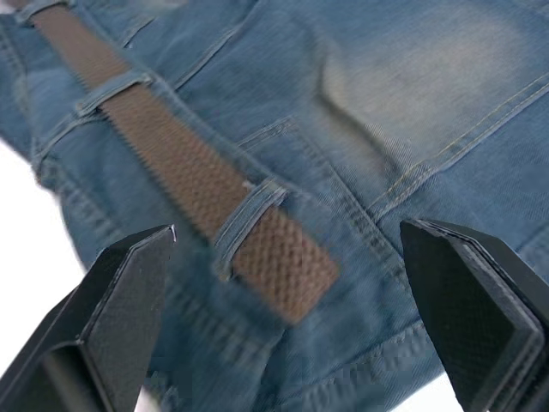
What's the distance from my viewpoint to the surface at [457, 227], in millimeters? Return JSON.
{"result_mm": 81}
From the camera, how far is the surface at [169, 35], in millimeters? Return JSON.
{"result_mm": 250}
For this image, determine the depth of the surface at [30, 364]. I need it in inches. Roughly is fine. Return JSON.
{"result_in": 2}
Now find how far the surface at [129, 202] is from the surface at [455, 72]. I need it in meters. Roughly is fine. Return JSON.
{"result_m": 0.22}
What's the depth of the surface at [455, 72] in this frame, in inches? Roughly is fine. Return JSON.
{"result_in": 9}
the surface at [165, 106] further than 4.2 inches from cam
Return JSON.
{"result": true}
